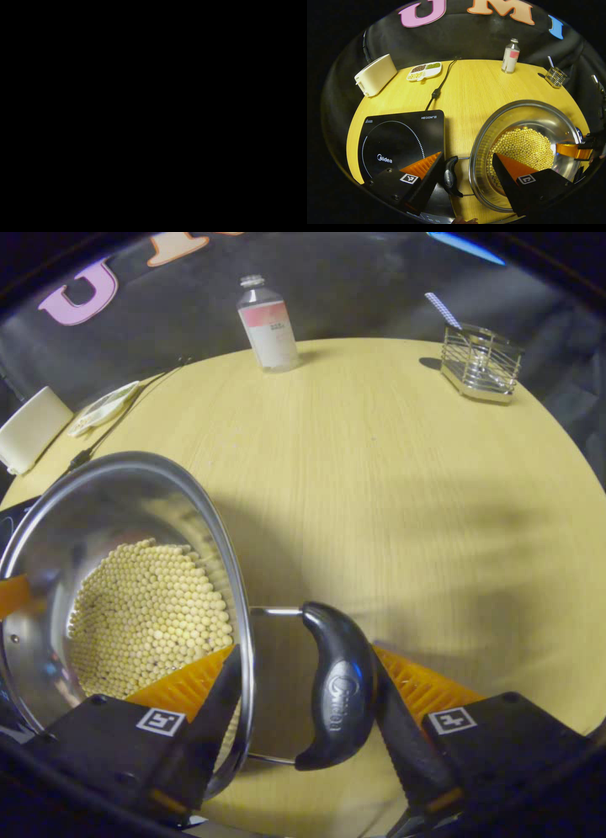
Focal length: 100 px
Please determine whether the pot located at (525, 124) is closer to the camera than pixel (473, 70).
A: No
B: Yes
B
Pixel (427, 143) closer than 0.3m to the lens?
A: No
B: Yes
B
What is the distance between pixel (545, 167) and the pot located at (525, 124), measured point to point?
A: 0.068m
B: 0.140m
B
